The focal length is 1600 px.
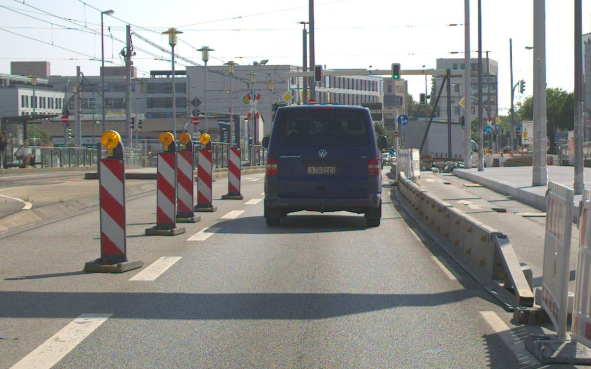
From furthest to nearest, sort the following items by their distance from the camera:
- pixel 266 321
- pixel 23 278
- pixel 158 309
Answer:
1. pixel 23 278
2. pixel 158 309
3. pixel 266 321

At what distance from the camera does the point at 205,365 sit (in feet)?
33.7

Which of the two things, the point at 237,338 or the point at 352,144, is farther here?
the point at 352,144

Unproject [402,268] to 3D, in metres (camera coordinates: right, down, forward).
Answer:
(1.16, 0.91, 17.36)

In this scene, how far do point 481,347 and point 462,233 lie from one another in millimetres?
9212

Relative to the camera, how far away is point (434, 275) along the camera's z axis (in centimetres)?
1643

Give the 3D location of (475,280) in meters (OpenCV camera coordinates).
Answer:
(1.74, 0.93, 15.49)

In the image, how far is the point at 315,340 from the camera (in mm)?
11402

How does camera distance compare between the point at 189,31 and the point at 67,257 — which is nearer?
the point at 67,257

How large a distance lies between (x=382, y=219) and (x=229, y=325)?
13067 millimetres

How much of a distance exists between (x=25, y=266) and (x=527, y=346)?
757 centimetres

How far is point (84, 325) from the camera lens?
1214cm

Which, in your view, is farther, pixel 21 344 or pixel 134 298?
pixel 134 298

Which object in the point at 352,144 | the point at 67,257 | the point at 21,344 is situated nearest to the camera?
the point at 21,344

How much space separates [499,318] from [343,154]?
11.8m

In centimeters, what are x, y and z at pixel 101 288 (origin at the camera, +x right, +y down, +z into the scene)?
(-180, 96, 1490)

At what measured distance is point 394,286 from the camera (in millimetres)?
15336

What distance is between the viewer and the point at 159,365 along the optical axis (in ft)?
33.3

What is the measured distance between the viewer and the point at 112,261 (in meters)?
17.0

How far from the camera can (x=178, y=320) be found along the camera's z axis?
494 inches

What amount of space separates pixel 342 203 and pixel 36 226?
4590 mm

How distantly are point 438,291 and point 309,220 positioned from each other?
11.4m

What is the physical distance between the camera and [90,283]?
15.5m
